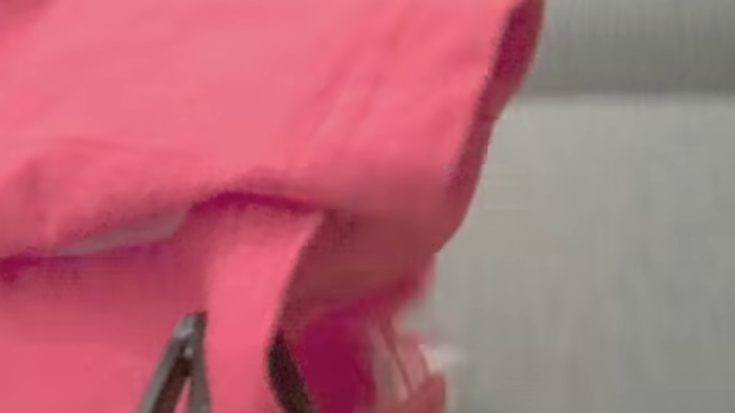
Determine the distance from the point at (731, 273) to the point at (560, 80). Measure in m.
0.27 m

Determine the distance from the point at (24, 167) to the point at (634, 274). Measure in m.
0.19 m

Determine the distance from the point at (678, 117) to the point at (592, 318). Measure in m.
0.12 m

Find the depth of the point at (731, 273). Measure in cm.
24 cm

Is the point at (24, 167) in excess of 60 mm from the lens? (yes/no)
Yes

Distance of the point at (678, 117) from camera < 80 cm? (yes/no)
Yes

